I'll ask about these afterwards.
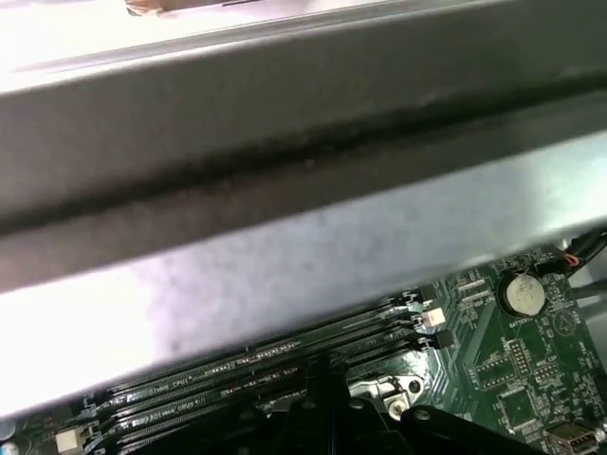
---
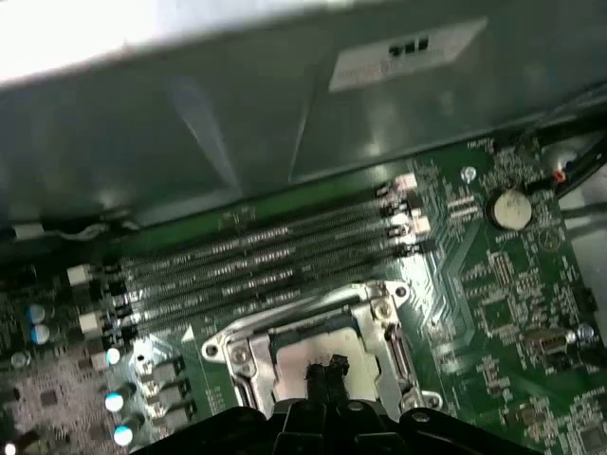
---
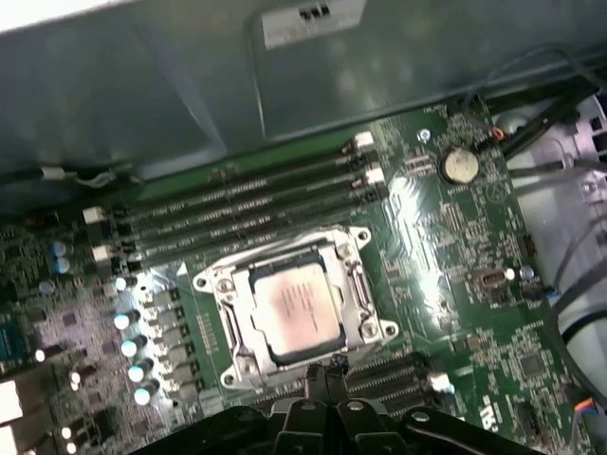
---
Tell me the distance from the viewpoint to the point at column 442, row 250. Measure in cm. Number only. 22
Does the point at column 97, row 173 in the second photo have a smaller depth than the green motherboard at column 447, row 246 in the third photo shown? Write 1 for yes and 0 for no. 1
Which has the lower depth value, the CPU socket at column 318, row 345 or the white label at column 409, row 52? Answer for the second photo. white label
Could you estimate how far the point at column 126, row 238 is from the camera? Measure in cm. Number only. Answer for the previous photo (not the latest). 18
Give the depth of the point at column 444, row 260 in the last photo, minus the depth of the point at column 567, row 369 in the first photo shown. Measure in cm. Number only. 4
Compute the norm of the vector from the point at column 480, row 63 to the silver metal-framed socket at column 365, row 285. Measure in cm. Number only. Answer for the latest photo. 13
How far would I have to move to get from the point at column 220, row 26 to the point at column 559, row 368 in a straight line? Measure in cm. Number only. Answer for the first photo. 26
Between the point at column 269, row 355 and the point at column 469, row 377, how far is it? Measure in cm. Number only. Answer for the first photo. 10
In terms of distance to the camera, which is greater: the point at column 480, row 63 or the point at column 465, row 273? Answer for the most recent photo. point at column 465, row 273
